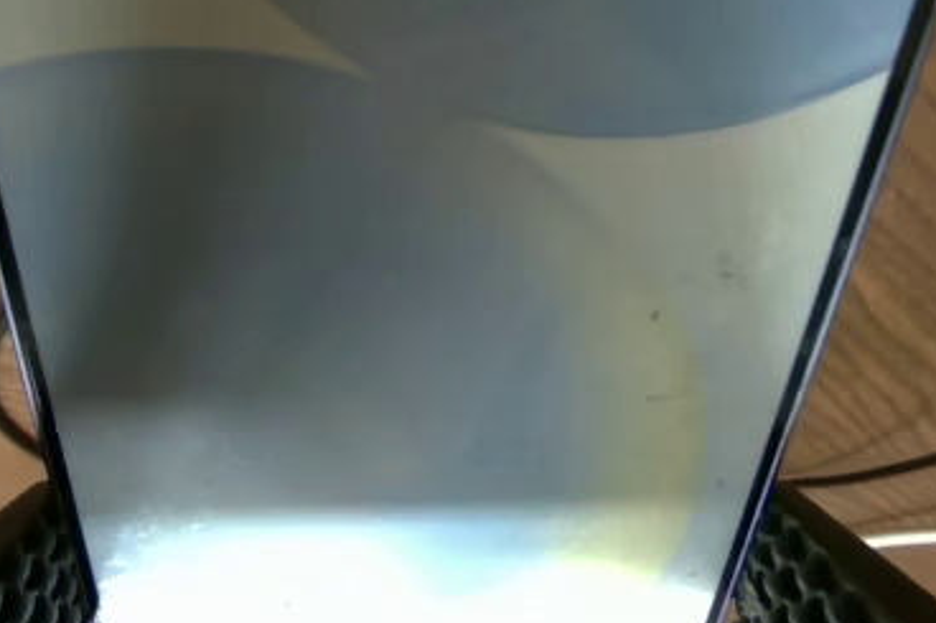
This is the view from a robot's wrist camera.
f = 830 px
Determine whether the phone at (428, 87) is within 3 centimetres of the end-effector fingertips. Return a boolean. false
